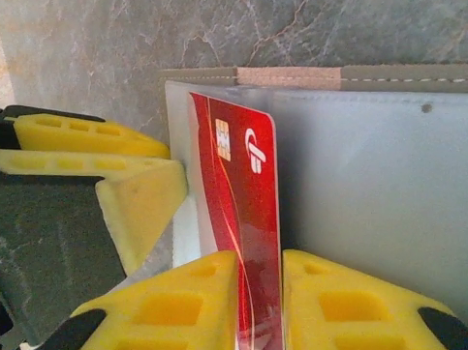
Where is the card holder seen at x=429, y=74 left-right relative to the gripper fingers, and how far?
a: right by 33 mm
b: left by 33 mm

a

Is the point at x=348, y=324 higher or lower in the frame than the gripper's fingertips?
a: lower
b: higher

a

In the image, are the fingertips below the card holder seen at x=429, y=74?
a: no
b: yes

b

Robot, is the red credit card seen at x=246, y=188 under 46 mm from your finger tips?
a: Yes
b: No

a

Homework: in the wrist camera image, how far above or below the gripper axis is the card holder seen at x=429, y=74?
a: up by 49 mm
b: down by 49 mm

a

